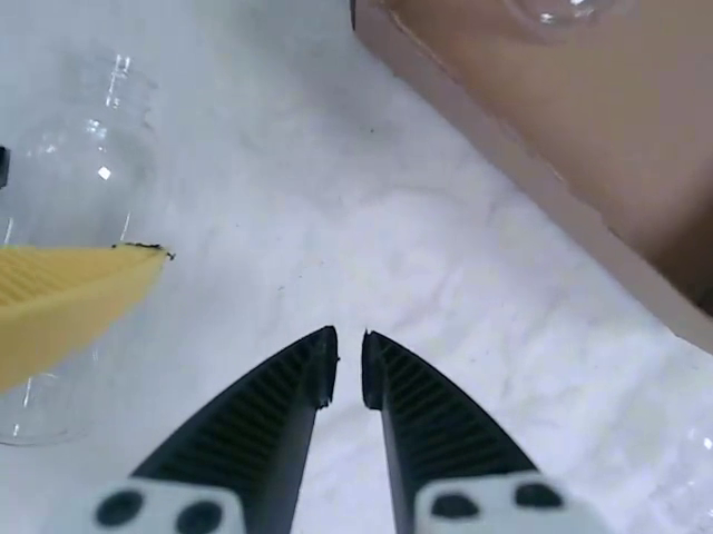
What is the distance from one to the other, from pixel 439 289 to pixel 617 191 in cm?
6.8

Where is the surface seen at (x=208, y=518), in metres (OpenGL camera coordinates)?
(-0.022, -0.035, -0.070)

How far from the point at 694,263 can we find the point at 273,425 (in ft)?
0.520

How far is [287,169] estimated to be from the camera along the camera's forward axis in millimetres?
163

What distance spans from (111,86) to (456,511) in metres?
0.152

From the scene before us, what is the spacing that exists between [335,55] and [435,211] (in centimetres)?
5.8

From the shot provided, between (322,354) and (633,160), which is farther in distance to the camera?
(633,160)

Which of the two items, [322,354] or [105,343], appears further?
[105,343]

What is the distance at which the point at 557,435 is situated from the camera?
0.189 meters

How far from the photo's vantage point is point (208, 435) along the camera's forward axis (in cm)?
9.1

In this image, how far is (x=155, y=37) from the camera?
0.152 m

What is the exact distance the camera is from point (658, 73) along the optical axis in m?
0.163

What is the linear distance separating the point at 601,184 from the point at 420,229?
6.2 cm

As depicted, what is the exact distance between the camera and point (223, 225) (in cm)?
16.6

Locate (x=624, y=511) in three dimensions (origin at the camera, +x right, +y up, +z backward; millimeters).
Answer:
(102, -96, -199)

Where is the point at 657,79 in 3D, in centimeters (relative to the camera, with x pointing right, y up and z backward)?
(9.5, 6.1, -16.4)

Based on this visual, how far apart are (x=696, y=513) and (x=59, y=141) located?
271 millimetres

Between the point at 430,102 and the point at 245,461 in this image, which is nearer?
the point at 245,461

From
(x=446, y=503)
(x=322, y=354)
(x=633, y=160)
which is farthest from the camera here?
(x=633, y=160)

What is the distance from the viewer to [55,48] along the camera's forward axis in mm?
151

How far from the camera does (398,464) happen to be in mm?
89

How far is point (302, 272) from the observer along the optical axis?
171mm

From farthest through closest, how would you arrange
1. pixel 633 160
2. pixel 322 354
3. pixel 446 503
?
pixel 633 160 > pixel 322 354 > pixel 446 503
